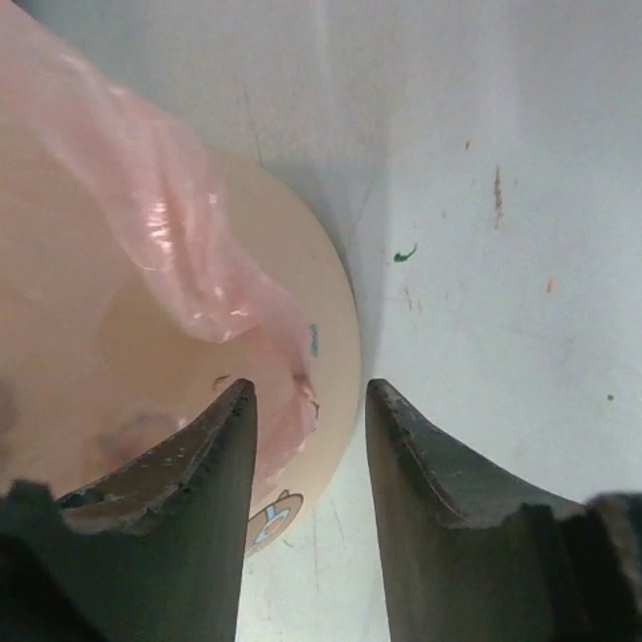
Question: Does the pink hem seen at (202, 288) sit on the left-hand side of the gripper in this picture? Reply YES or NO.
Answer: YES

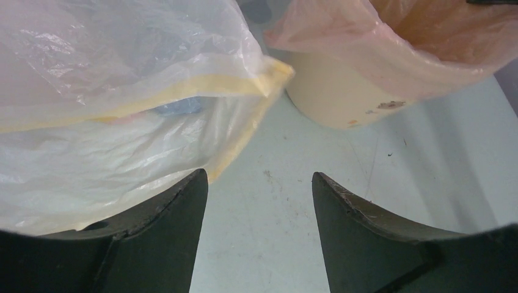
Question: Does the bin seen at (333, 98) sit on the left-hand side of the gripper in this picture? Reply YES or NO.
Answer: NO

